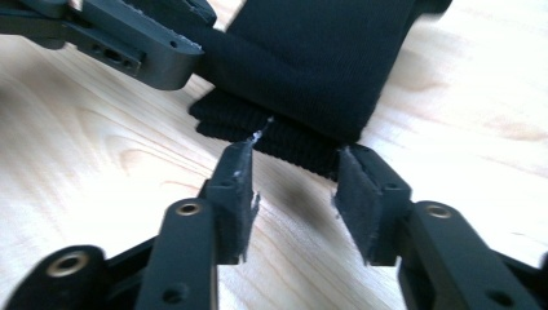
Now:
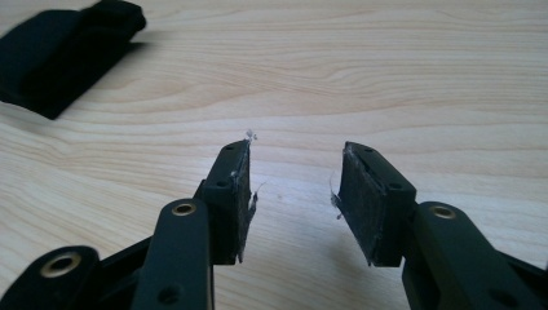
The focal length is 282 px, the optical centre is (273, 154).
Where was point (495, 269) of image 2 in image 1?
on the gripper
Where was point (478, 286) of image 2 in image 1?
on the gripper
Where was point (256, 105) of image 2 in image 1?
out of view
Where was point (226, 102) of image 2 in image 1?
out of view
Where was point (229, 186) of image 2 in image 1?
on the gripper
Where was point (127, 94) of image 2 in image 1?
[430, 107]
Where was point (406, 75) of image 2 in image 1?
out of view
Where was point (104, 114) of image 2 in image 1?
[398, 129]
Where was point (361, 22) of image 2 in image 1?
out of view
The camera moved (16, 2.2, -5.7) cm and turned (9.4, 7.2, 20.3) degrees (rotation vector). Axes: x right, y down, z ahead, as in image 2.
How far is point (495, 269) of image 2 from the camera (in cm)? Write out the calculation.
Same point in image 1: it moves with the camera, so can't triangulate
Depth by eye ≈ 5.2 cm
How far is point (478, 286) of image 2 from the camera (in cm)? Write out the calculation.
Same point in image 1: it moves with the camera, so can't triangulate
Depth by eye ≈ 4.8 cm
